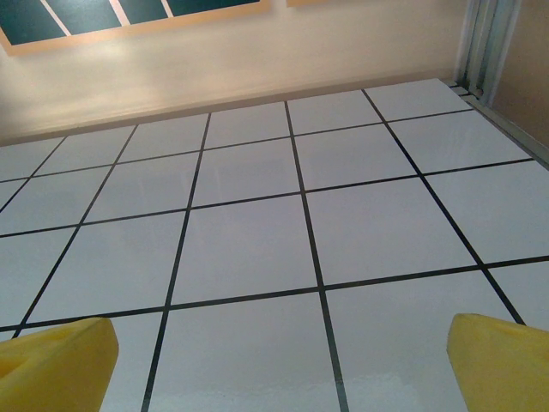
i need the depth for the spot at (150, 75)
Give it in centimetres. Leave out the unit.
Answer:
44.1
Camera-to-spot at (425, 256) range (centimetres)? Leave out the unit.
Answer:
22.0
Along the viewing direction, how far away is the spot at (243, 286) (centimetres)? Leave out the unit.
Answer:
22.2
